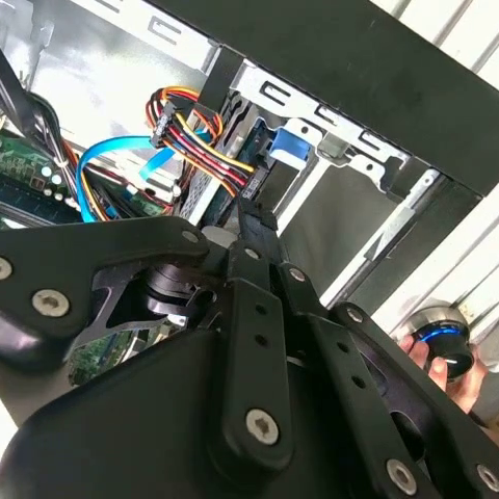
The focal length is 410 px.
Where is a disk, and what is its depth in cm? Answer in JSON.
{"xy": [288, 142], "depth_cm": 18.4}
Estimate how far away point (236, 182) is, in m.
0.192
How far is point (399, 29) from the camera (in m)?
0.143
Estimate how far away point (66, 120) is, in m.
0.331
